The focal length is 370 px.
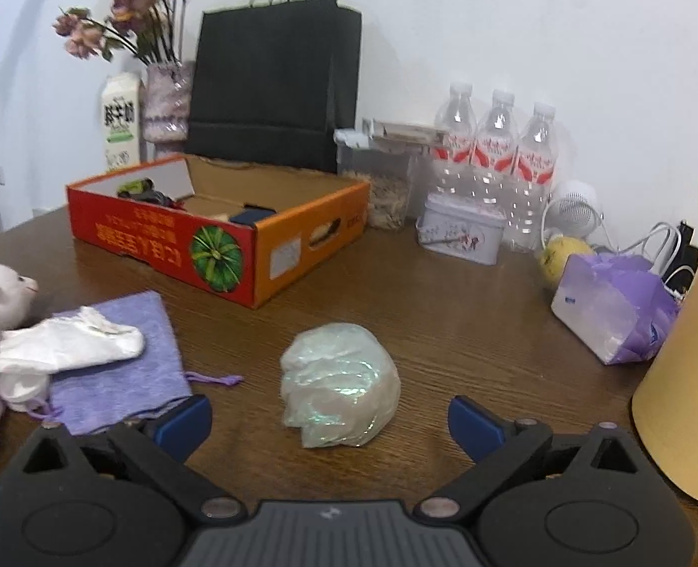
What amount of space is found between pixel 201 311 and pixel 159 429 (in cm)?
20.4

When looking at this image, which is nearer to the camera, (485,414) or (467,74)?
(485,414)

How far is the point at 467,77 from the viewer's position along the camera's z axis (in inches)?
18.48

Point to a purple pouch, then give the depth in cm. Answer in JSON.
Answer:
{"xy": [125, 365], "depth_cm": 20.0}

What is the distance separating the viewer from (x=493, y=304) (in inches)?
13.61

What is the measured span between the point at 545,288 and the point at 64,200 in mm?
1257

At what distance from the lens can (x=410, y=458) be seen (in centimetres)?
18.0

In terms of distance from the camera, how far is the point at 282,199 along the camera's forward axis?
1.630ft

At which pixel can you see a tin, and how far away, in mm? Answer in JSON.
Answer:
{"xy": [460, 233], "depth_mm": 435}

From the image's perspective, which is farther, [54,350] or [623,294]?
[623,294]

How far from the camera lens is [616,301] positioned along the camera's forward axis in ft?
0.873

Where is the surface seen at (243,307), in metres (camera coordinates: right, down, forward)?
(-0.084, 0.019, 0.290)

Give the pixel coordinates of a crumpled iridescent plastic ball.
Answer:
(338, 383)

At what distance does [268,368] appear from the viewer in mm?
230

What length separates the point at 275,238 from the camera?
282 mm

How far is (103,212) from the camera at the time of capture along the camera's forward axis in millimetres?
331

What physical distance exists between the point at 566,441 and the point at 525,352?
0.728 ft

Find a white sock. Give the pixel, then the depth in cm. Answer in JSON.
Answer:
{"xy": [76, 342], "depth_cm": 19.1}

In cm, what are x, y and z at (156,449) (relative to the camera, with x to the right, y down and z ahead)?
(-4.2, 3.6, 6.7)

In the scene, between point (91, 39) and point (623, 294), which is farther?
point (91, 39)

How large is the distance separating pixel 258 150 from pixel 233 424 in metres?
0.426

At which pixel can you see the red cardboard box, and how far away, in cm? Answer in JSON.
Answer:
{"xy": [170, 239], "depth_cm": 29.7}

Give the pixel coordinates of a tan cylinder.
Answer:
[691,375]
